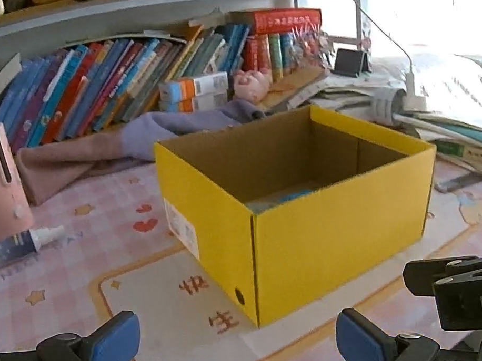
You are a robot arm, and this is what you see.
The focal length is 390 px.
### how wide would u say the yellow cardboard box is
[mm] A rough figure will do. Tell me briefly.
292 millimetres, roughly.

